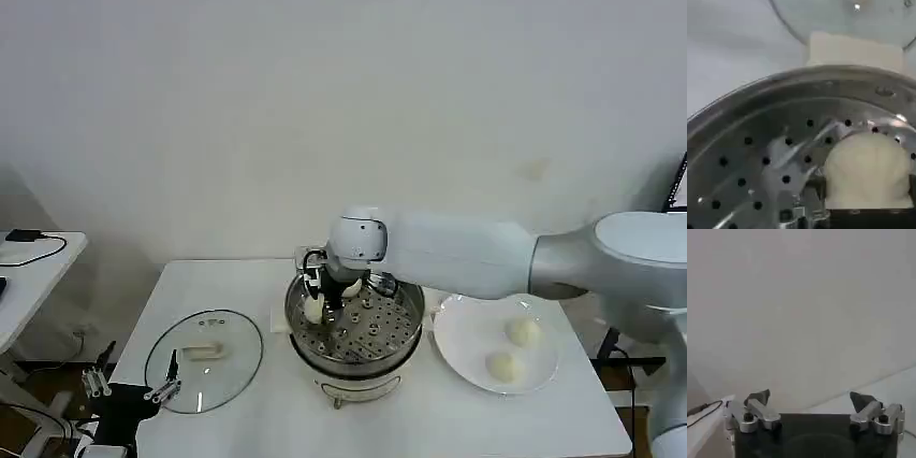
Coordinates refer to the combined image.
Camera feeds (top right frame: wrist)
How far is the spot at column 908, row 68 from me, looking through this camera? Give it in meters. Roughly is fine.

0.43 meters

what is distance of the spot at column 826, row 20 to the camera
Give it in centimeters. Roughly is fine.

42 centimeters

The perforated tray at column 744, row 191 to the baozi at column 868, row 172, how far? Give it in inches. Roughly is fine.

4 inches

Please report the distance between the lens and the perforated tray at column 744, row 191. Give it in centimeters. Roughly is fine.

24 centimeters

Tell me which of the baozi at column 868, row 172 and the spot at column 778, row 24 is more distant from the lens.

the spot at column 778, row 24

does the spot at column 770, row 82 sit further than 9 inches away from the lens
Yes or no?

no

